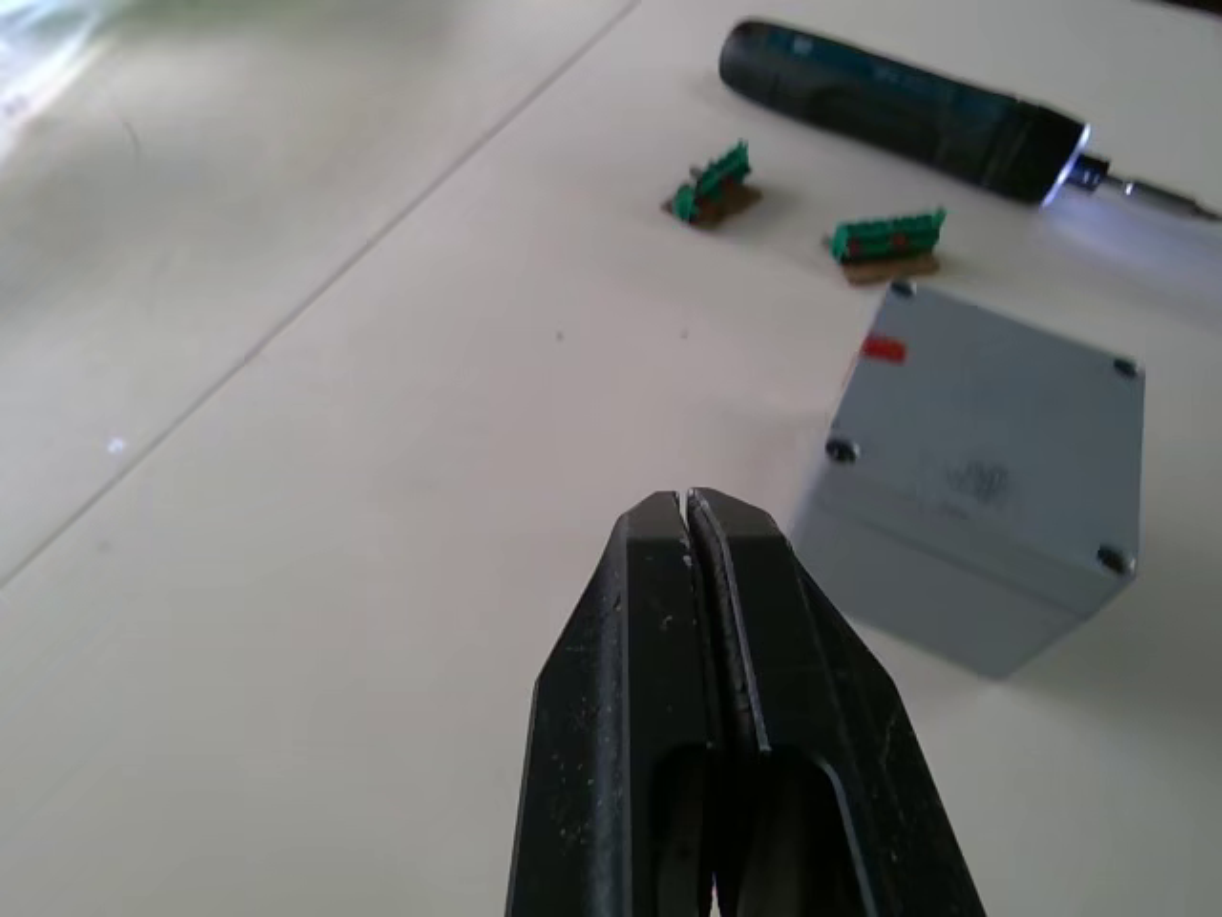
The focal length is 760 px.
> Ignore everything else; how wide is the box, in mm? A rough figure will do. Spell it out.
Seventy-two millimetres.
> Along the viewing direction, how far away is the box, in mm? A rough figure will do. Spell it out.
One hundred sixty-eight millimetres.
